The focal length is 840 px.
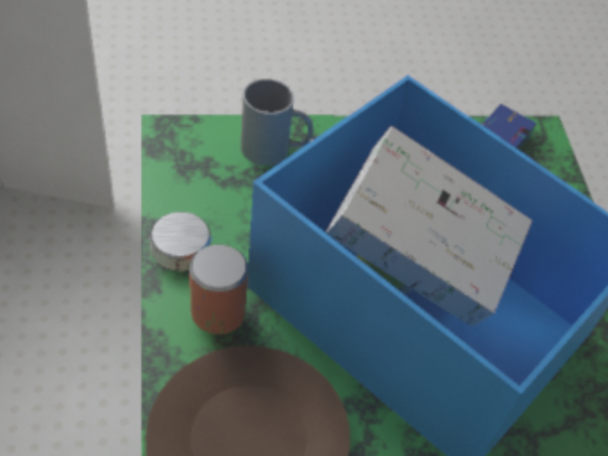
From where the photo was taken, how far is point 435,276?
0.998 meters

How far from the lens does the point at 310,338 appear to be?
1.138 meters

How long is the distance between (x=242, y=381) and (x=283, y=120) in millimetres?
408

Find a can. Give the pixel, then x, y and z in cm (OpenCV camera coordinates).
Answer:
(177, 240), at (-17.5, 1.9, 118.3)

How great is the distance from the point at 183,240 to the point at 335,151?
0.818ft

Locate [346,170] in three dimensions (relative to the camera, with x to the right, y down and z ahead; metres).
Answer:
(0.060, -0.080, 1.190)

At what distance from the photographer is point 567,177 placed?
1.385 metres

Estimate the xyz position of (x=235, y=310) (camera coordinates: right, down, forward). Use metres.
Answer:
(-0.089, 0.108, 1.098)

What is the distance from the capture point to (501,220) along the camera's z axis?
106.2 centimetres

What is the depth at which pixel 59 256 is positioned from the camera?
7.553ft

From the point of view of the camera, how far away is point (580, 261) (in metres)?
1.114

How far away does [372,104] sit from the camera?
1.125 metres

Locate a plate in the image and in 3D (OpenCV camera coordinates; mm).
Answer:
(247,439), at (-70, 263, 1038)

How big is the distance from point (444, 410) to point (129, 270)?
57.15 inches

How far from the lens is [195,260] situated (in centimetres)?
107.2

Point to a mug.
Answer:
(269, 129)

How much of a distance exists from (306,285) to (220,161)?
34.7 cm
